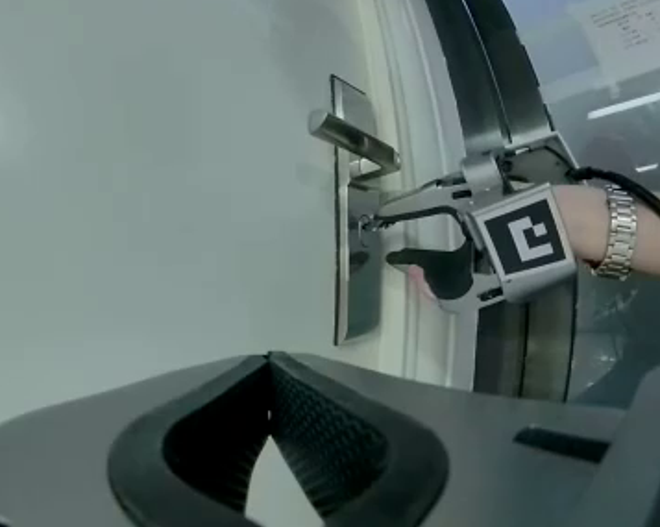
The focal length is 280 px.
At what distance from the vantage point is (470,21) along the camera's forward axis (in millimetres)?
593

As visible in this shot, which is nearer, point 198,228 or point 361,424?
point 361,424

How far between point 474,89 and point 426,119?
31.7 cm

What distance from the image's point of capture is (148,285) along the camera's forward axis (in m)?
0.17

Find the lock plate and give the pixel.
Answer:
[357, 274]

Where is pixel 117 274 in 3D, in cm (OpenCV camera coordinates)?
(-14.5, 1.2, 15.8)

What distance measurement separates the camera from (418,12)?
50.4 cm

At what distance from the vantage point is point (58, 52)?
107mm

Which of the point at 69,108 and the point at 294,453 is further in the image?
the point at 69,108

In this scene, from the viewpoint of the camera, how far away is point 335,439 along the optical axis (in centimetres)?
7.9

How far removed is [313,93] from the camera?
0.29 m

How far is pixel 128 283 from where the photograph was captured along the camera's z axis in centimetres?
16.4

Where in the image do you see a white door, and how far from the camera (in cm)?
[37,176], 11.4 cm

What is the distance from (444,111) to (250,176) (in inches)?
17.39

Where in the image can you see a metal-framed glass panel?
(629, 61)

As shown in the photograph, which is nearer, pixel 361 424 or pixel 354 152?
pixel 361 424

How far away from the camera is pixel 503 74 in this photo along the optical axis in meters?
0.59

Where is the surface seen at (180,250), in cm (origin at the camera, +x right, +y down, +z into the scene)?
(-11.2, -0.7, 19.1)

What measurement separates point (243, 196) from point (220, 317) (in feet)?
0.34

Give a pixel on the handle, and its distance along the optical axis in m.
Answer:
[354, 137], 0.235 m

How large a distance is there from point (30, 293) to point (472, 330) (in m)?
0.64
